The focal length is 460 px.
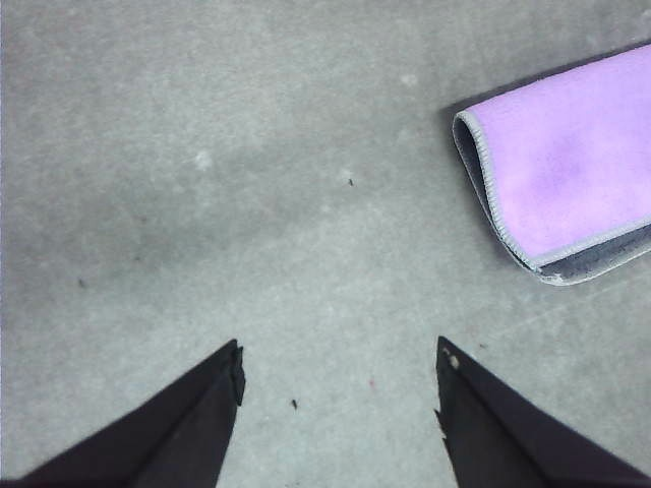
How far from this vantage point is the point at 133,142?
0.243 meters

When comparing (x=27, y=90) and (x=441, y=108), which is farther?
(x=441, y=108)

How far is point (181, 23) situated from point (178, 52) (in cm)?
1.6

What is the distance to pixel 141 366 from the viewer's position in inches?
9.36

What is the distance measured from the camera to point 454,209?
277 millimetres

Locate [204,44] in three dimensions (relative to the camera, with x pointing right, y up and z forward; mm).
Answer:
(-73, 108, 253)

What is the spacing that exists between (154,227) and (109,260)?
0.027 m

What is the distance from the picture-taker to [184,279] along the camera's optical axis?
0.801 ft

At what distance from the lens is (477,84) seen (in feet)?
0.930

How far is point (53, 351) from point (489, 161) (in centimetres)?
24.9

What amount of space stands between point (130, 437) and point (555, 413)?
274mm

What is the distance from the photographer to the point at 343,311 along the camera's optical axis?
0.854ft

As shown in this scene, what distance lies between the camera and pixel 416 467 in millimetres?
264

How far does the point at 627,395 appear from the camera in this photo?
294 millimetres

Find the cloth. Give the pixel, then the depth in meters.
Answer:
(570, 172), 0.277 meters

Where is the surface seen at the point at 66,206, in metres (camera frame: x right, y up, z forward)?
(-0.137, 0.018, 0.235)

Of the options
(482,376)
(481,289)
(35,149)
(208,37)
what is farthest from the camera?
(481,289)

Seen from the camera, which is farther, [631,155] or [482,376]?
[631,155]
